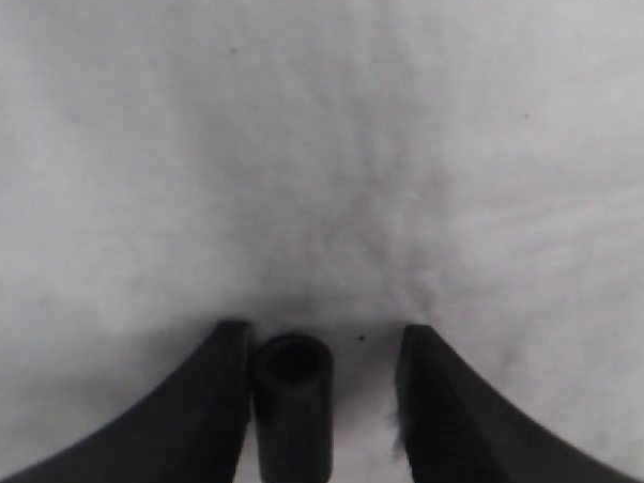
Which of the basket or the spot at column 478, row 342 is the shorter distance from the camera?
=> Not found
Find the black sleeve. Give the pixel, then the depth in inches.
=> column 294, row 413, 4 inches
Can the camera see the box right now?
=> No
